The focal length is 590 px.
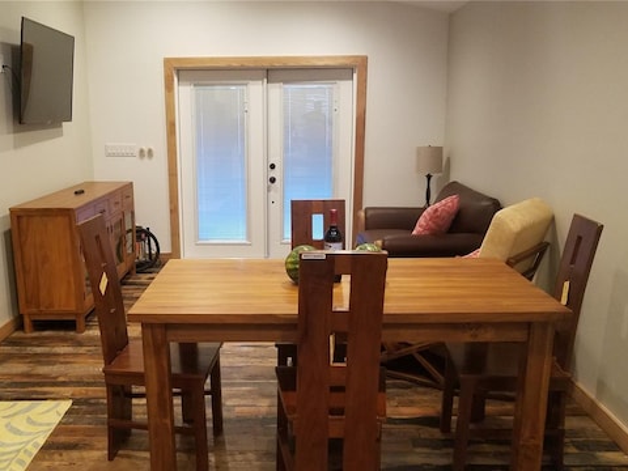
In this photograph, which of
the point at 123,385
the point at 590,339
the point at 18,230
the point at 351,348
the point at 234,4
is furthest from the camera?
the point at 234,4

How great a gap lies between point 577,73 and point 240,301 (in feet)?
7.25

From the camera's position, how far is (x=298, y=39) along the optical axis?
5528 mm

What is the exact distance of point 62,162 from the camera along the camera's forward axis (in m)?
4.86

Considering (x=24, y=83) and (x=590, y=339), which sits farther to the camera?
(x=24, y=83)

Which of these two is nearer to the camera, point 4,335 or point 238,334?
point 238,334

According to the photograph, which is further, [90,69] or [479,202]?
[90,69]

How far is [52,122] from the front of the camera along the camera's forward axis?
4.53 metres

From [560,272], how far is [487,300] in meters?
0.66

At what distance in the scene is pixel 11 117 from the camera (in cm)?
394

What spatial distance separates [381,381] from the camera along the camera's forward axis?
86.7 inches

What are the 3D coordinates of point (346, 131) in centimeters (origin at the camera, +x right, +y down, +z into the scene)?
(31, -102, 578)

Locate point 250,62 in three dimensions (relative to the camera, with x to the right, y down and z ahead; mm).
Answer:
(-601, -1635, 5507)

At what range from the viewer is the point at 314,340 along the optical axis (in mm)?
1701

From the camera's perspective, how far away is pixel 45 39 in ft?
13.7

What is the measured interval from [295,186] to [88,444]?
3661mm

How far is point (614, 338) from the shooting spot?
2766mm

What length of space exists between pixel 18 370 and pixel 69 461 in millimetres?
1112

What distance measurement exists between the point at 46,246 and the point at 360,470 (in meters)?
2.83

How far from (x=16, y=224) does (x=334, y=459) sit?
2.61 metres

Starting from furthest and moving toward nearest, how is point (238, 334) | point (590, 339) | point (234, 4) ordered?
point (234, 4) > point (590, 339) > point (238, 334)

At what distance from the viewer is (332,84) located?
5709mm

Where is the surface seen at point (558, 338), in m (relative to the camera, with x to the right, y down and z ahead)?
(1.03, 0.43, 2.53)
